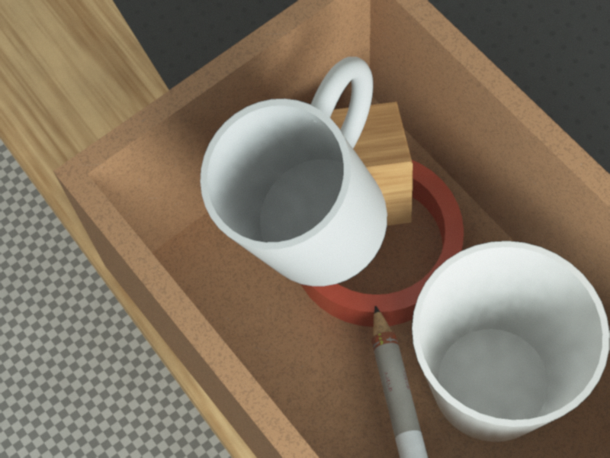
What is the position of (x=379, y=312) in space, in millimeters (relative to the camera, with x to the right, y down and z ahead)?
(39, 44, 608)

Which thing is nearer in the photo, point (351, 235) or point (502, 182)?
point (351, 235)

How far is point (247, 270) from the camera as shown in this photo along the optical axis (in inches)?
25.64

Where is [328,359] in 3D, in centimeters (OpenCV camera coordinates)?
(1.3, 7.1, 62.7)

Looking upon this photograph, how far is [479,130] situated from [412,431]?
0.158 m

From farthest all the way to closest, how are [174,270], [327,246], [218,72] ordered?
[174,270], [218,72], [327,246]

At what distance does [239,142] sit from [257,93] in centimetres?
8.7

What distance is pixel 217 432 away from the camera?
619 millimetres

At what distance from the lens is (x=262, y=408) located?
0.498 meters

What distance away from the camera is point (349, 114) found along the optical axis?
0.556 metres

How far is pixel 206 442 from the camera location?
1372mm

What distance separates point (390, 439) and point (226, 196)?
0.560 ft

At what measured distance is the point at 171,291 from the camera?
0.522m

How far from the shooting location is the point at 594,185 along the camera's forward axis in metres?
0.533

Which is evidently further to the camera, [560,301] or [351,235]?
[560,301]

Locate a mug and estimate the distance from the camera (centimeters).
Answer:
(299, 182), 57.9 centimeters

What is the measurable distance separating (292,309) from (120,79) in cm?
18.8

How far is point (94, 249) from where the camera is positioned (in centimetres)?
66.5
